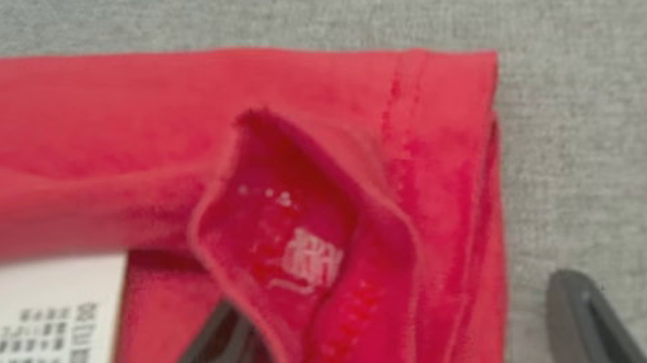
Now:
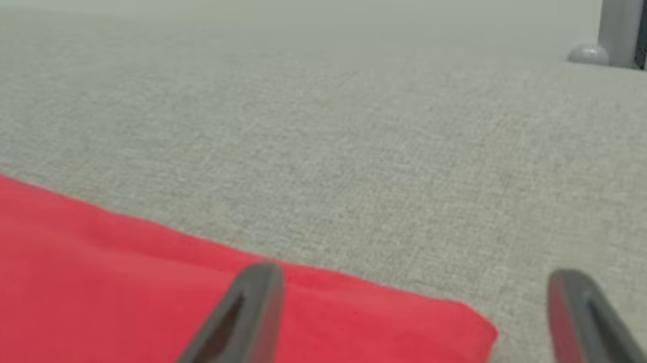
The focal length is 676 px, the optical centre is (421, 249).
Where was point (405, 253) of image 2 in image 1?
out of view
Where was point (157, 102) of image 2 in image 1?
out of view
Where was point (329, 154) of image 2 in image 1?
out of view
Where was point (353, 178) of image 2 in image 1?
out of view
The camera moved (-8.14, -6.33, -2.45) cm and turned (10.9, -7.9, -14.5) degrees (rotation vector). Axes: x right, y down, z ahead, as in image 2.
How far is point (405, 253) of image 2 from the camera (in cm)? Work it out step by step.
In image 1: out of view, so can't triangulate
Depth by eye ~ 22.5 cm
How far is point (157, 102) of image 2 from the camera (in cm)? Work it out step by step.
In image 1: out of view, so can't triangulate
Depth by eye ~ 32.3 cm
